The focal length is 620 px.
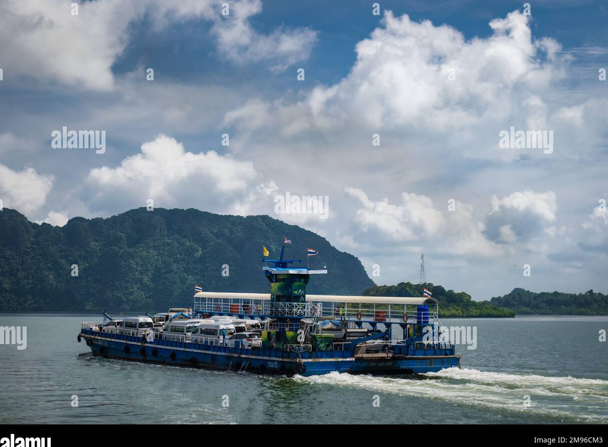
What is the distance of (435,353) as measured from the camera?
66618mm

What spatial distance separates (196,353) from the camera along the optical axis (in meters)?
72.1

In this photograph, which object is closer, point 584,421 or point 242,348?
point 584,421

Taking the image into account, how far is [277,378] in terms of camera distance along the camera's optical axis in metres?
61.2

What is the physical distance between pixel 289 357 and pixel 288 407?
13.2 metres

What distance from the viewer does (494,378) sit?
5906cm

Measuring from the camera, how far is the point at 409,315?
2754 inches

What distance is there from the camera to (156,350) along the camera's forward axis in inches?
3050

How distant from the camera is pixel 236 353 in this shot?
221 ft

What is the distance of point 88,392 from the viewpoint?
55814 millimetres

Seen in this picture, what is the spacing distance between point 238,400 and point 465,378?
2247 cm

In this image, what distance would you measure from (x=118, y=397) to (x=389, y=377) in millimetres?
26360

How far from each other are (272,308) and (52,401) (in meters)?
24.6

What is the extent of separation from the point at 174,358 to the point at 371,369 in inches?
992

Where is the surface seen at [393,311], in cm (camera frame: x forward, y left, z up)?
(6877, -991, -977)

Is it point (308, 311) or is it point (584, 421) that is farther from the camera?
point (308, 311)

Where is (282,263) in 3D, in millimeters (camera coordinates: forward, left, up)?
(69577, 2445, -4496)

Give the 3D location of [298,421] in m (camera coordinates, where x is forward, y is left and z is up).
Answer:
(44.24, 0.38, -14.14)

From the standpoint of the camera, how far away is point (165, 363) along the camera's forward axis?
7571 cm

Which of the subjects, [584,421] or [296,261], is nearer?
[584,421]

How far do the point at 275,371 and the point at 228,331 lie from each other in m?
11.9
